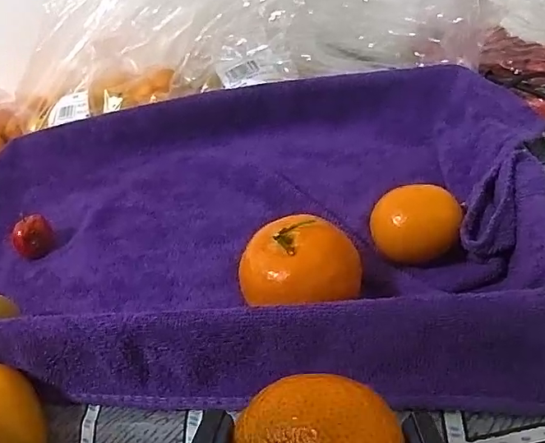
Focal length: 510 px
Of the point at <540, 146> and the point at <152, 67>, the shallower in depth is the point at <540, 146>.
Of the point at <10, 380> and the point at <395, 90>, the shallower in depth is the point at <10, 380>.
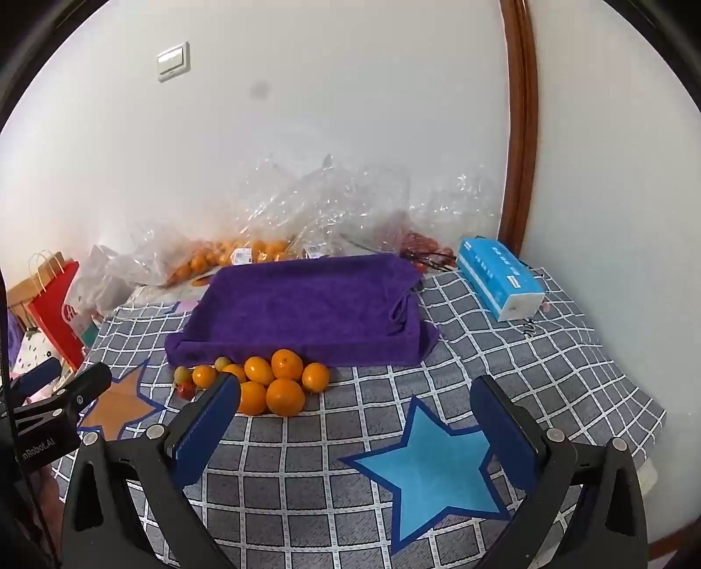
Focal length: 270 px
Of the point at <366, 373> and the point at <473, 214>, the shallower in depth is the point at <366, 373>.
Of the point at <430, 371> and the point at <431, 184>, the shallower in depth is the point at <430, 371>.
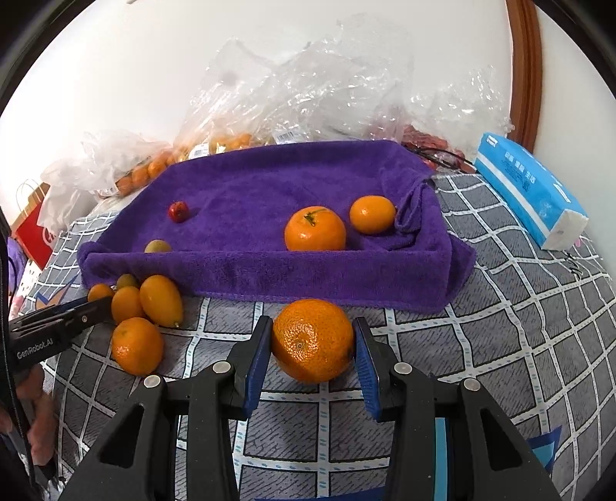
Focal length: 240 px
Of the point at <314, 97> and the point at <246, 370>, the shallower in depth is the point at <246, 370>.
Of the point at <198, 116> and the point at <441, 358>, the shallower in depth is the point at <441, 358>.
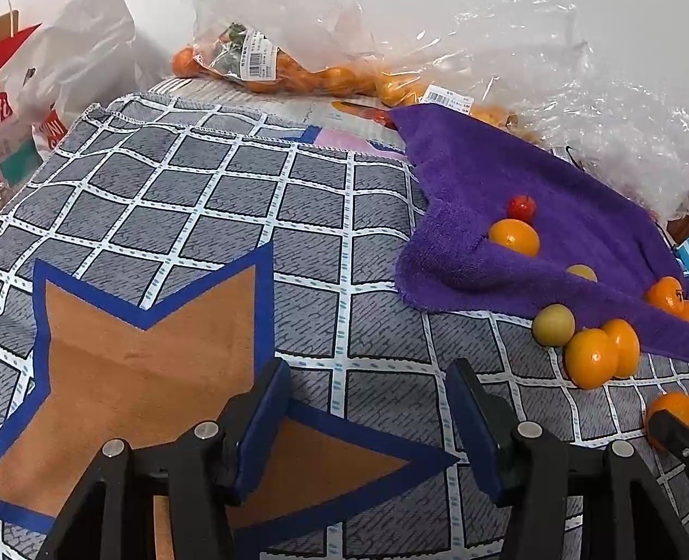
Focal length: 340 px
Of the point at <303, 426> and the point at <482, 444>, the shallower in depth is the point at <482, 444>.
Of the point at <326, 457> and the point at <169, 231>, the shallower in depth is the point at <326, 457>.
